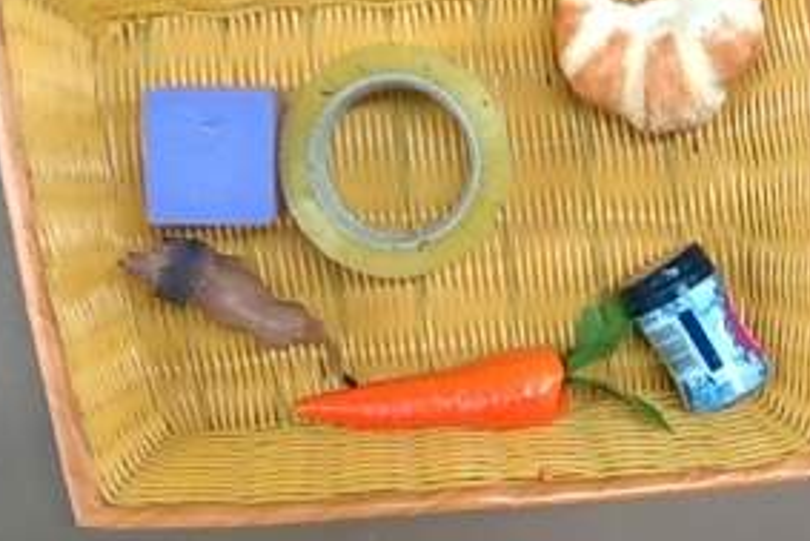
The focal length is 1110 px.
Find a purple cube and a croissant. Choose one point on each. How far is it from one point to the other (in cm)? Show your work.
Purple cube: at (210, 138), depth: about 51.5 cm
Croissant: at (654, 61), depth: about 52.2 cm
Difference in the image plane: about 21.1 cm
Depth difference = 52.2 - 51.5 = 0.7 cm
Total distance = sqrt(difference in the image plane^2 + depth difference^2) = sqrt(21.1^2 + 0.7^2) = 21.1 cm
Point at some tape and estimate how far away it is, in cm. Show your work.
Position in the image: (356, 75)
Edge pixels: (281, 161), (510, 161)
Apparent span = 510 - 281 = 229 px
Real span: about 11.5 cm
Depth = focal length * real span / apparent span = 1110 * 11.5 / 229 = 55.7 cm
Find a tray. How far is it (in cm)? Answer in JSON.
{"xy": [178, 427], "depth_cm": 60.0}
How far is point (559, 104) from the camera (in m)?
0.57
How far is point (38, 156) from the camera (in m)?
0.52
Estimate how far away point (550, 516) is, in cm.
62.1
